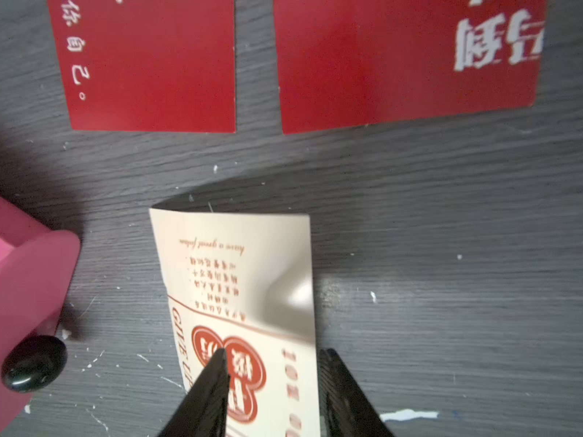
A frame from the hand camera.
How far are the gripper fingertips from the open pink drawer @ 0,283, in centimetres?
Something like 14.4 cm.
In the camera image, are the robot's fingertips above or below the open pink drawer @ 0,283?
The robot's fingertips appear below the open pink drawer @ 0,283 in the camera image.
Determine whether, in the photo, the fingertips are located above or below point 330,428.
In the photo, the fingertips are above point 330,428.
